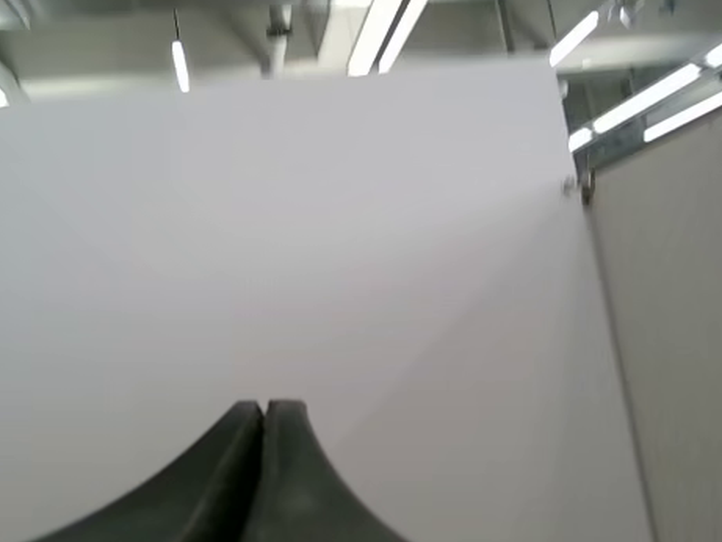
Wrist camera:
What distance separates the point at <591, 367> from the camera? About 67.7 centimeters
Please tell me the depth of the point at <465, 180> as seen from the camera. About 67.9 centimeters
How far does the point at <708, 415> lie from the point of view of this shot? About 58.0 centimeters
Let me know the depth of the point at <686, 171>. About 57.8 centimeters
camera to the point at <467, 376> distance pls About 64.9 centimeters
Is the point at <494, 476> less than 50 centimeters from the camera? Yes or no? No
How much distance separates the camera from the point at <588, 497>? About 65.0 centimeters
